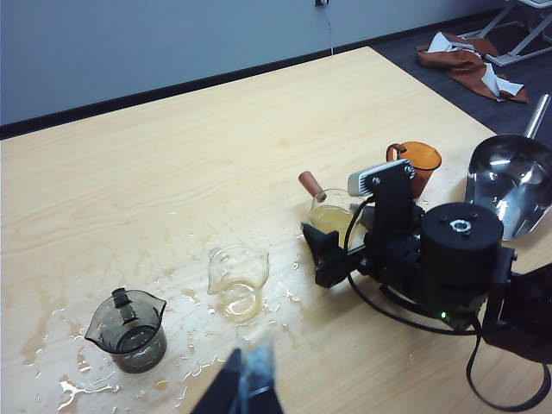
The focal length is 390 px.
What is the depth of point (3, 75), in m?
1.458
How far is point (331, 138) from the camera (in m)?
0.632
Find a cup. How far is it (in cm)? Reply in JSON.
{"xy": [238, 266], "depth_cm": 45.7}
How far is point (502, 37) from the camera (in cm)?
283.2
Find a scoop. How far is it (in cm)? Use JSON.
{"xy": [509, 181], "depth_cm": 56.5}
